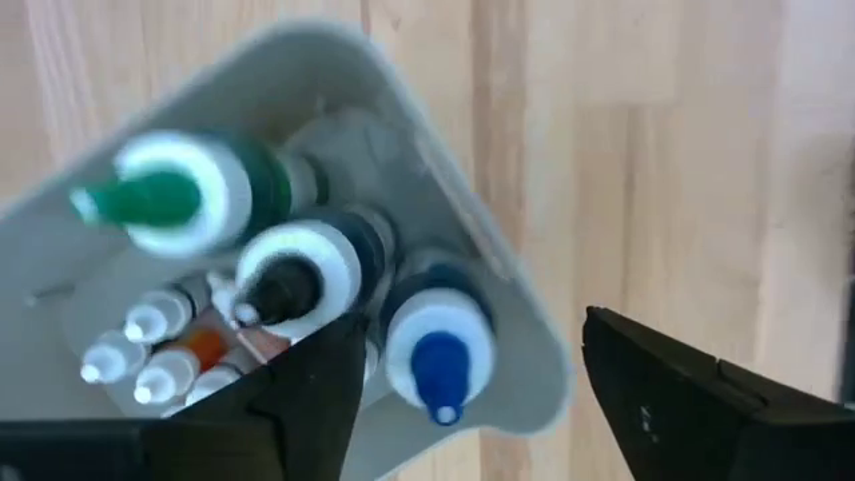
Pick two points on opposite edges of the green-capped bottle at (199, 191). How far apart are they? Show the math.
True span ≈ 3.0 cm
Opposite edges: (199, 134), (199, 254)
Apparent span = 254 - 134 = 120 px
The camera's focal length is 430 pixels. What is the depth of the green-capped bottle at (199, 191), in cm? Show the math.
Distance from the camera = focal length * true span / apparent span = 430 * 3.0 / 120 = 10.8 cm
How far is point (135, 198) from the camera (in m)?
0.09
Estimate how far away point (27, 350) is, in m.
0.18
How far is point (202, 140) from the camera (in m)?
0.11
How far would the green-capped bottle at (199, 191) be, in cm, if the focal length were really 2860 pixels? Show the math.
Distance from the camera = focal length * true span / apparent span = 2860 * 3.0 / 120 = 71.5 cm
